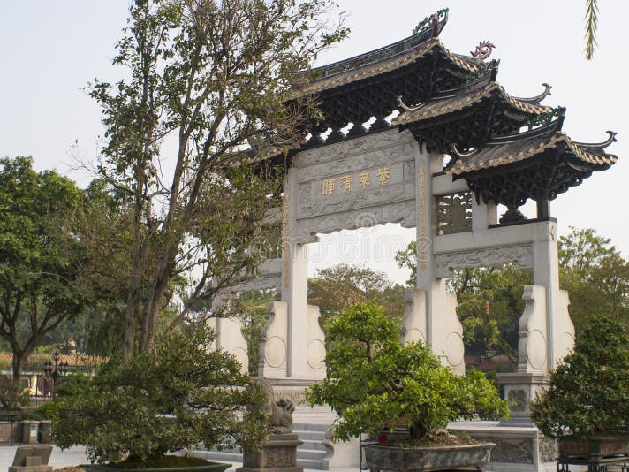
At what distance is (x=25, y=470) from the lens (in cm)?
840

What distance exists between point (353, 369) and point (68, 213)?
26.6ft

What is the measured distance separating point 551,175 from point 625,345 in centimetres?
332

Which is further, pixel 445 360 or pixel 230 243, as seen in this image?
pixel 445 360

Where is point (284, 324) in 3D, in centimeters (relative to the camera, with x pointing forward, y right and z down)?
(1463, -57, 172)

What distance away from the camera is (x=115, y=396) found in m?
6.08

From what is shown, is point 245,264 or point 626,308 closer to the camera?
point 245,264

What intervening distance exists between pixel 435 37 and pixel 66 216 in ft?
22.5

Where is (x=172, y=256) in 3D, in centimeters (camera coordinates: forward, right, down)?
(727, -137, 20)

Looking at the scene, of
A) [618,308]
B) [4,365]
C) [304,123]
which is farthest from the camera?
[4,365]

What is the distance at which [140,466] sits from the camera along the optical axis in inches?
242

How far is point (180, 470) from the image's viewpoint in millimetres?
6011

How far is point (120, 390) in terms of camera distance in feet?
20.6

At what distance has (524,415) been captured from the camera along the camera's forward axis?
10.3m

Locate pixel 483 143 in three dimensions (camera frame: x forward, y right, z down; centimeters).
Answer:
(1243, 279, -152)

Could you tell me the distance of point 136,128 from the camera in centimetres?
777

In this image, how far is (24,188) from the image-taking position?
17.8 metres

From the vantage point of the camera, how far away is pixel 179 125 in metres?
7.73

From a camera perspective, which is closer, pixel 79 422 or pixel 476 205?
pixel 79 422

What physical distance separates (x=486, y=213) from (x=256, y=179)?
537 cm

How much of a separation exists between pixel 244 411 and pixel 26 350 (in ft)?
45.6

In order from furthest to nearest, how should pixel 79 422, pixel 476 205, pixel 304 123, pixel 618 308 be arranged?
pixel 618 308 > pixel 304 123 > pixel 476 205 > pixel 79 422

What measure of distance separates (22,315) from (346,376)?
45714 mm
